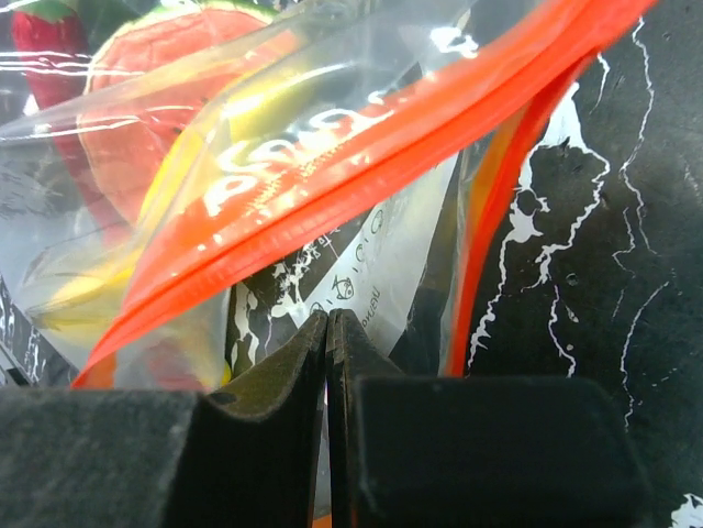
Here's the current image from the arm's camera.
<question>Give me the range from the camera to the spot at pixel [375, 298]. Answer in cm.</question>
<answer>16.3 cm</answer>
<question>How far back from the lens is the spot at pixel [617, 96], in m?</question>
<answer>0.111 m</answer>
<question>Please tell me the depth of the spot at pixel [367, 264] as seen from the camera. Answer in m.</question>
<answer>0.164 m</answer>
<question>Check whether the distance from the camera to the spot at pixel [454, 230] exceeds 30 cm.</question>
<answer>no</answer>
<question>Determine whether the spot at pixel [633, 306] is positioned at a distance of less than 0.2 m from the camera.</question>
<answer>yes</answer>
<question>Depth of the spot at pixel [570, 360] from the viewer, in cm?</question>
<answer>12.2 cm</answer>
